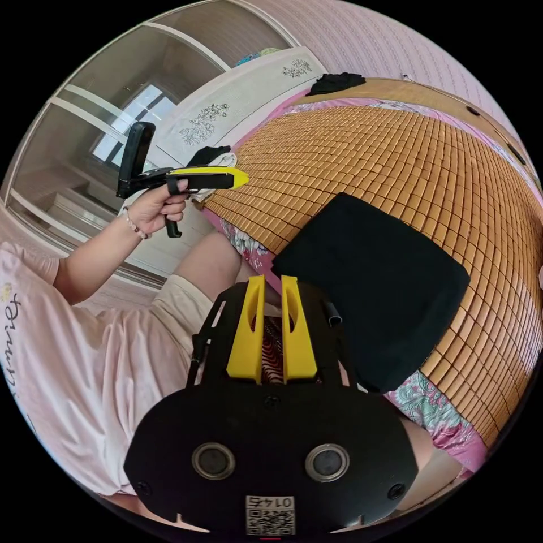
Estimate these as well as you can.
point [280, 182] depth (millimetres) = 507
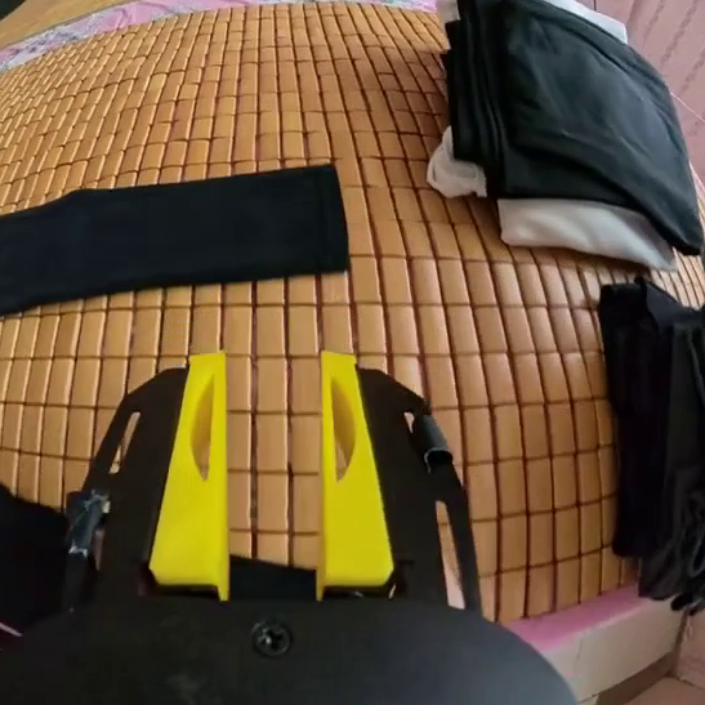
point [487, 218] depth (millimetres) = 292
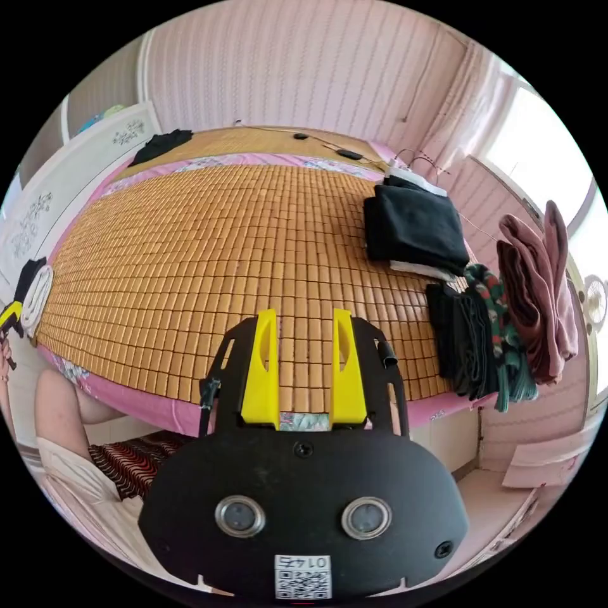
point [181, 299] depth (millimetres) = 285
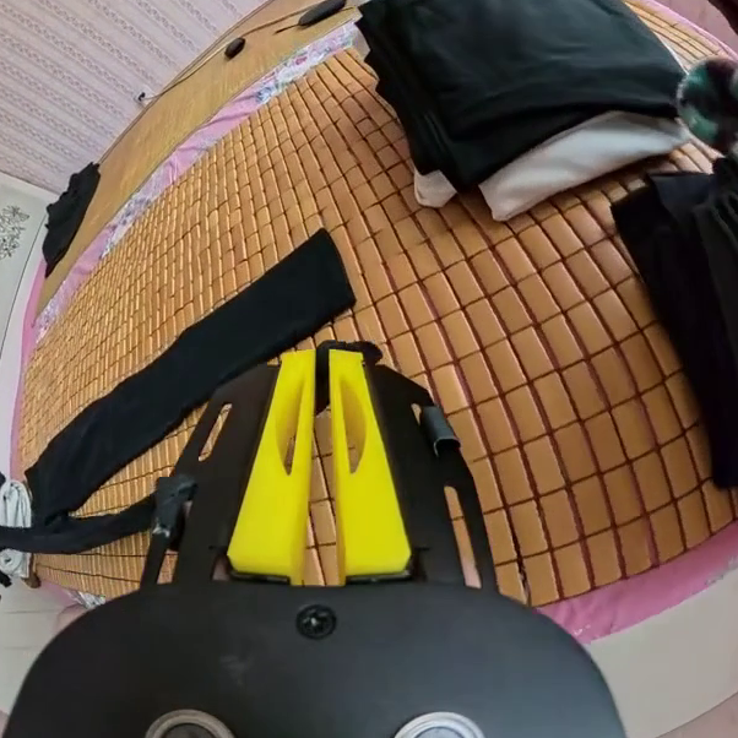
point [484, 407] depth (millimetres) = 245
